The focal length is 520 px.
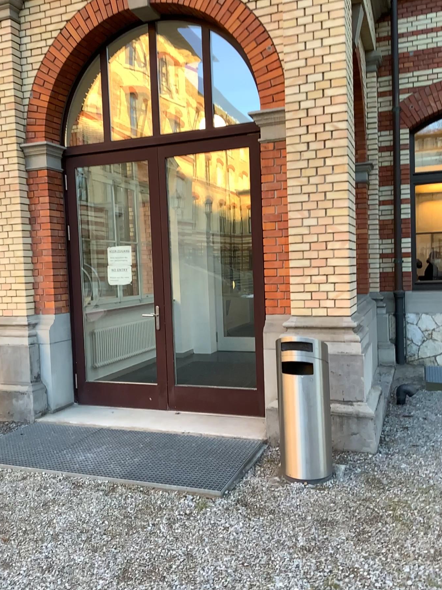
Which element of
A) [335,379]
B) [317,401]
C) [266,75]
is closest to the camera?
[317,401]

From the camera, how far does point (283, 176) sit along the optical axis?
15.1 feet

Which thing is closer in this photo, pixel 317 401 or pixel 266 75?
pixel 317 401

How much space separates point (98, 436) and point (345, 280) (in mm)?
2616

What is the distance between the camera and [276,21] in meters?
4.49

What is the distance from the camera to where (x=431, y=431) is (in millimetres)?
4633

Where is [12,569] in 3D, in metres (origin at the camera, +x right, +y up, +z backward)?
(-1.10, -1.44, -2.77)

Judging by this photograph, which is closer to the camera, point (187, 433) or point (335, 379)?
point (335, 379)

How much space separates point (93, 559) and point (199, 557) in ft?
1.88

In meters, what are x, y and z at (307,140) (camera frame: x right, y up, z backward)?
(0.74, 1.31, -4.42)

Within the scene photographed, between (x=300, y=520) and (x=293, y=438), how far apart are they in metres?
0.63

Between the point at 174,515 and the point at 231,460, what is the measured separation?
0.83 m

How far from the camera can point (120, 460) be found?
416 centimetres

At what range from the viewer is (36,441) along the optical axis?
15.4 ft

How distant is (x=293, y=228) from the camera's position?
14.9ft

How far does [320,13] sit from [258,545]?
4042 millimetres

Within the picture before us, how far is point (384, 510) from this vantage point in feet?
10.8

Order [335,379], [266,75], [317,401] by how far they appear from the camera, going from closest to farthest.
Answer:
[317,401]
[335,379]
[266,75]

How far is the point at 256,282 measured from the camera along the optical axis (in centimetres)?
485

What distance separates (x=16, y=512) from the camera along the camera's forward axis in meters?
3.42

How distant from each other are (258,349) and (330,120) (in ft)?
6.94

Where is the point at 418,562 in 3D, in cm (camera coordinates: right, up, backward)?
(103, -139, -274)

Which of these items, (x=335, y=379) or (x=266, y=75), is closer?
(x=335, y=379)
